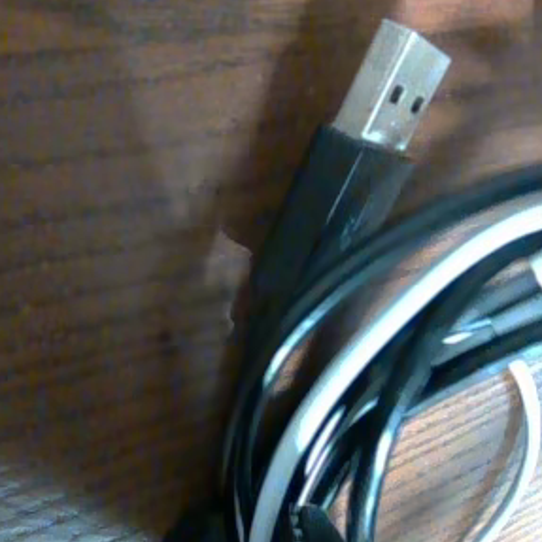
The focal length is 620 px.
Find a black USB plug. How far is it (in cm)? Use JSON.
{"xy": [355, 169], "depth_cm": 8.0}
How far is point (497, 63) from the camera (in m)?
0.094
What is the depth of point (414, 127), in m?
0.087
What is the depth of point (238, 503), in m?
0.093
